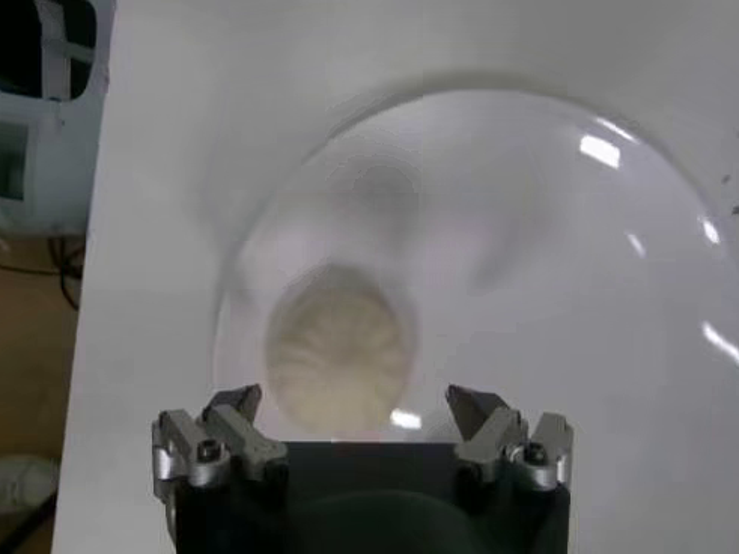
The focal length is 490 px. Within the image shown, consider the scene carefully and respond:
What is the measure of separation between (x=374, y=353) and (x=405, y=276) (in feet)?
0.165

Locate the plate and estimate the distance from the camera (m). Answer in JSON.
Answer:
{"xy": [553, 270], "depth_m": 0.314}

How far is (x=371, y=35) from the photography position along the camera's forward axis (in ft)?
1.012

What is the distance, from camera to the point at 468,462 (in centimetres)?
15.3

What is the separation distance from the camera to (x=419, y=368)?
1.001 ft

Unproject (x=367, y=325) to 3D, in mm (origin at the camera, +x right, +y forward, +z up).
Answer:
(-2, 299, -30)

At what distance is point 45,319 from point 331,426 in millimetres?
914

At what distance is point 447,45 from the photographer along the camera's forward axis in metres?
0.314

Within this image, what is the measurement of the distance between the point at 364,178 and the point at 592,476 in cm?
23.3

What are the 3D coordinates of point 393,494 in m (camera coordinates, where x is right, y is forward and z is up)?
(0.007, 0.141, -0.062)

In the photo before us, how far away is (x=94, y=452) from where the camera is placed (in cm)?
28.2

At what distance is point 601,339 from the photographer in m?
0.318

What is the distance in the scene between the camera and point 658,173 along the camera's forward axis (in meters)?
0.303

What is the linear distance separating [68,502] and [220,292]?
15.5 centimetres

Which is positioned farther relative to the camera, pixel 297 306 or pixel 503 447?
pixel 297 306

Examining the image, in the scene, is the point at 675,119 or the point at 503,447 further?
the point at 675,119

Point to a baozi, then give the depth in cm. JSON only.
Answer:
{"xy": [342, 350], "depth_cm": 29.7}

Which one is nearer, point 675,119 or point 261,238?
point 261,238

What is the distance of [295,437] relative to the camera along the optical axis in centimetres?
29.1
